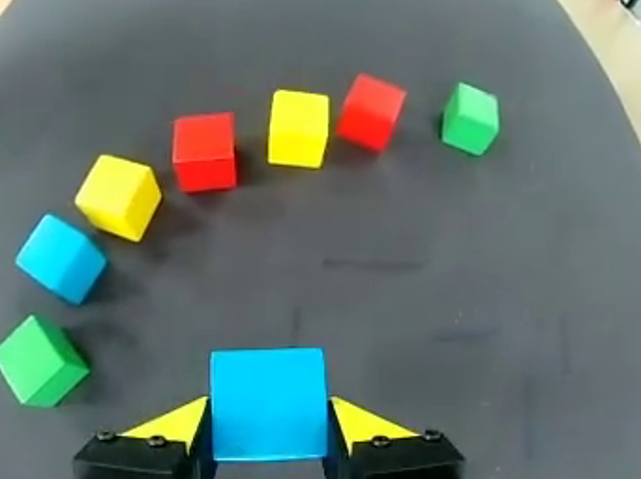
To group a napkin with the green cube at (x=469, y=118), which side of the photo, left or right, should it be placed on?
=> Right
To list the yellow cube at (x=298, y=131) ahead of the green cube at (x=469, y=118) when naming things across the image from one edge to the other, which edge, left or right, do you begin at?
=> Left
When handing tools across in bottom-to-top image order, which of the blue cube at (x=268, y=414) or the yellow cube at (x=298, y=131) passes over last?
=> The yellow cube
